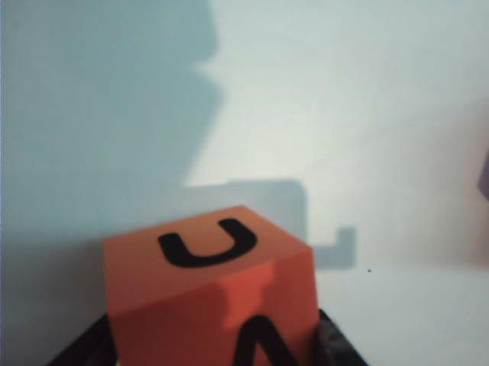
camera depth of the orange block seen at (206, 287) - 8 centimetres.
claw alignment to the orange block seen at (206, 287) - Left: 0 centimetres, up: 2 centimetres.
